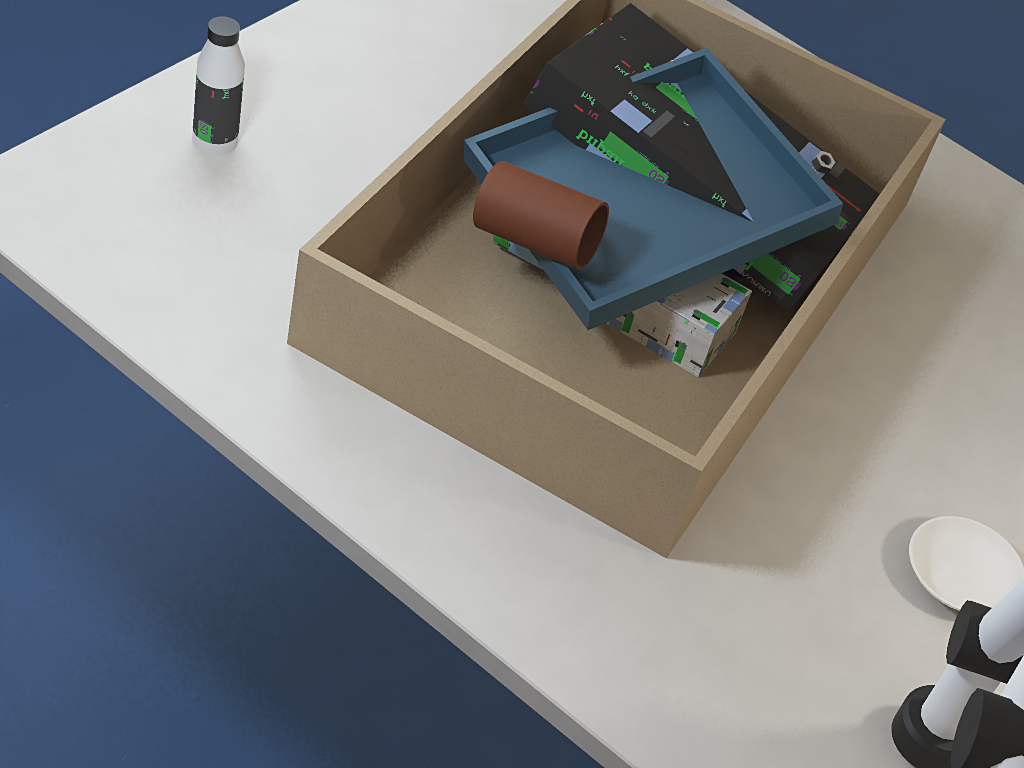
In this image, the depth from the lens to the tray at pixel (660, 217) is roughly 6 feet.
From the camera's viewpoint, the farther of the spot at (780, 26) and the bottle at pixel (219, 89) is the spot at (780, 26).
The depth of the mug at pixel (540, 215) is 5 feet.
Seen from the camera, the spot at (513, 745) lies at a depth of 7 feet.
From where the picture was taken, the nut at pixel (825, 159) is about 6 feet away.
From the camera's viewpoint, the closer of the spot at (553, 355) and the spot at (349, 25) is the spot at (553, 355).
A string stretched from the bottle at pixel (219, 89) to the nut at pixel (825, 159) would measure 2 feet.
